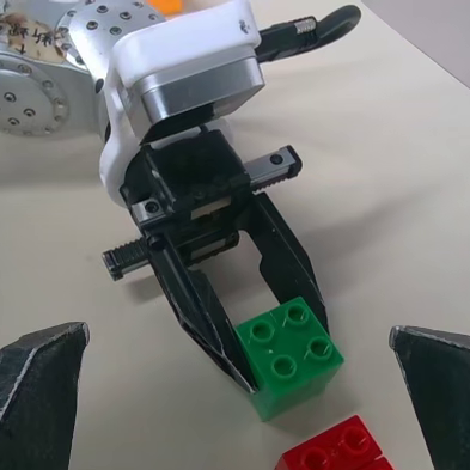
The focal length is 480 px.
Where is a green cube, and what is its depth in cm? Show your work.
Position in the image: (294, 358)
Endpoints: (254, 371), (328, 334)
Apparent size = sqrt((328 - 254)^2 + (371 - 334)^2) = 83 px
Physical size ≈ 3.2 cm
Depth = focal length * physical size / apparent size = 480 * 3.2 / 83 = 18.5 cm
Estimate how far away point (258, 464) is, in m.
0.19
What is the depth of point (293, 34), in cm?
17.4
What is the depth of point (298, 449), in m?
0.16
